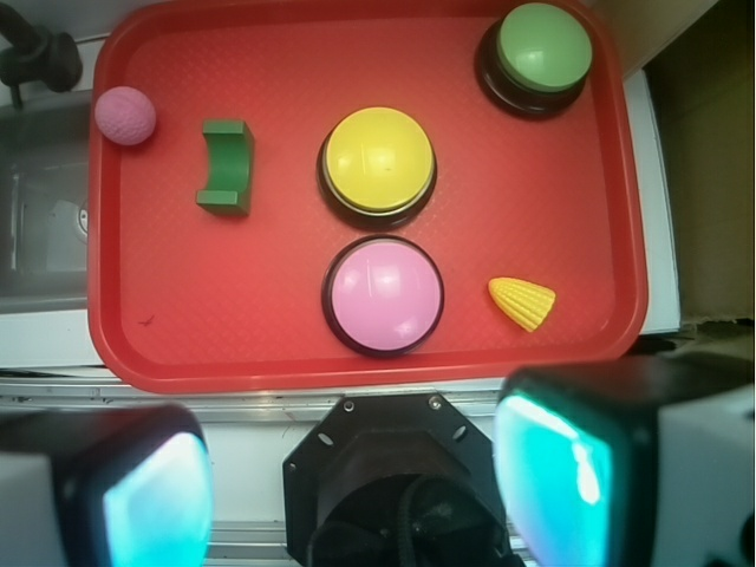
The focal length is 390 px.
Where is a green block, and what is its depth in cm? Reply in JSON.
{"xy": [227, 194], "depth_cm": 28.0}
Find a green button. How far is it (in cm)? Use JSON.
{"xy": [545, 44], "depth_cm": 28.0}
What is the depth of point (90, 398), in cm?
30.1
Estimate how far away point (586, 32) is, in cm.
30.7
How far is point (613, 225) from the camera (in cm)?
30.7
